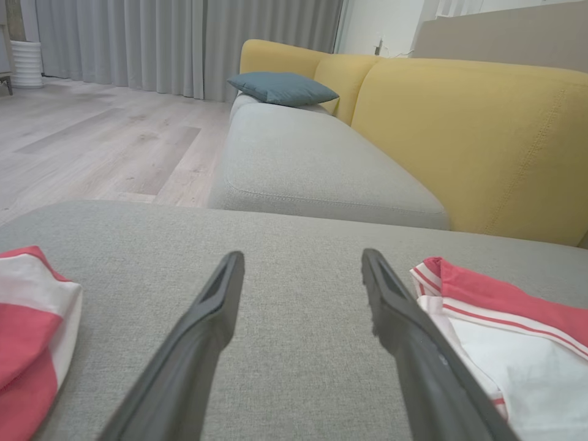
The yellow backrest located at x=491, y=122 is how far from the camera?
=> 0.673 meters
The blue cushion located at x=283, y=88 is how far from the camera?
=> 1.612 meters
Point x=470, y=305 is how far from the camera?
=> 0.260 meters
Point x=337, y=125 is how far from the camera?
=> 1.338 meters
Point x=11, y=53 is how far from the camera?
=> 2.224 meters
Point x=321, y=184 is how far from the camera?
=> 0.659 meters
